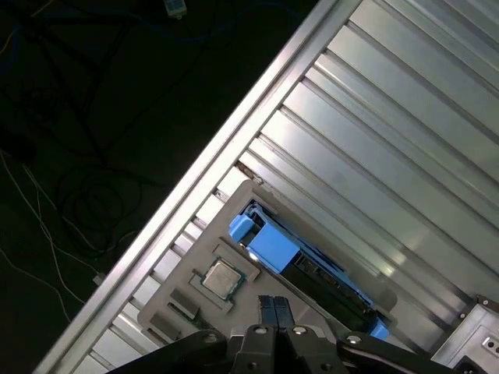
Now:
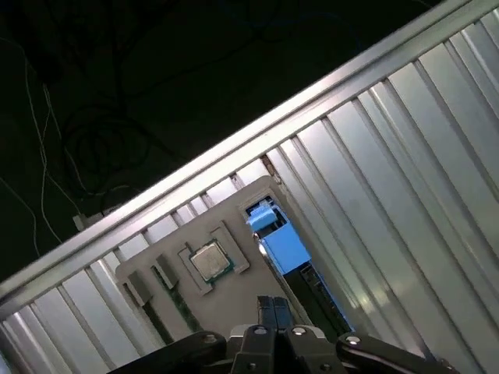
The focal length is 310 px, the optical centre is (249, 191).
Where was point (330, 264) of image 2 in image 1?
[337, 242]
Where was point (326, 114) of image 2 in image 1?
[282, 103]
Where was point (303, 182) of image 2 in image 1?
[283, 174]
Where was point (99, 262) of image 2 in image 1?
[120, 316]
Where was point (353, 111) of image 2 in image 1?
[306, 90]
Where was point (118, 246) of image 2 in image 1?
[132, 295]
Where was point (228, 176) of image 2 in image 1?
[211, 193]
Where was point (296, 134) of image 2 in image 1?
[260, 131]
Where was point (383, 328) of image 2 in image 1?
[409, 285]
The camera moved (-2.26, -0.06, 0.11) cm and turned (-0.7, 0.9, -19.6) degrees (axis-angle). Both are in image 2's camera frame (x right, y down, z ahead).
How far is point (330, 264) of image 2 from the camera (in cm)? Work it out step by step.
Match in image 1: (337, 242)
Lens distortion: small
With the camera's turn undone = (337, 242) rotated by (0.7, -0.9, 19.6) degrees = (310, 264)
Disparity in x = 310 − 330 = -20 px
Pixels from centre = 310 − 249 = 61 px
Depth = (focal length × move right − pixels from centre × move ahead) ÷ disparity = (310 × (-2.26) − 61 × 0.11) ÷ (-20) = (-700.6 − 6.71) ÷ (-20) = -707.31 ÷ (-20) = 35.4 cm
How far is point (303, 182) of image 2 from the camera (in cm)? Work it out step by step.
Match in image 1: (283, 174)
Lens distortion: small
With the camera's turn undone = (283, 174) rotated by (0.7, -0.9, 19.6) degrees = (283, 182)
Disparity in x = 283 − 303 = -20 px
Pixels from centre = 283 − 249 = 34 px
Depth = (focal length × move right − pixels from centre × move ahead) ÷ disparity = (310 × (-2.26) − 34 × 0.11) ÷ (-20) = (-700.6 − 3.74) ÷ (-20) = -704.34 ÷ (-20) = 35.2 cm
